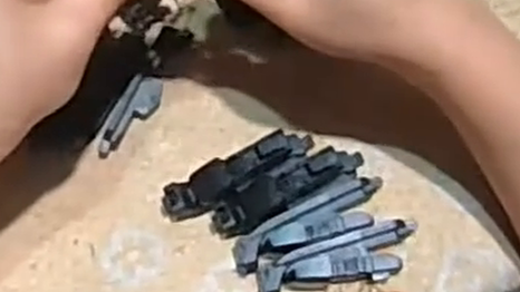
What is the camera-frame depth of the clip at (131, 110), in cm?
40.6
